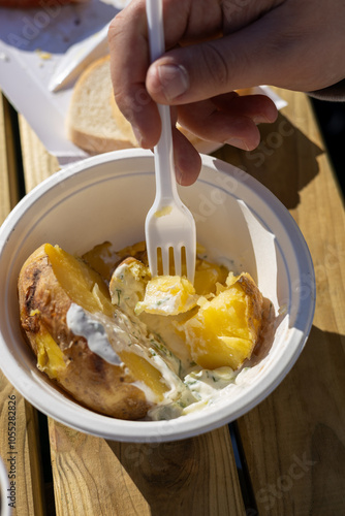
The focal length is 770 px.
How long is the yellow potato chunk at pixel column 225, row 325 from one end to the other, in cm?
4.7 cm
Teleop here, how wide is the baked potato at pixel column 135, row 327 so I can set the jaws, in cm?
8.1 cm
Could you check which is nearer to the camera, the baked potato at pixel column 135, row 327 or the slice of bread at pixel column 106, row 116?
The baked potato
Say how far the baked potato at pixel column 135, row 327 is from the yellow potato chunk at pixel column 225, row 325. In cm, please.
4.4 cm
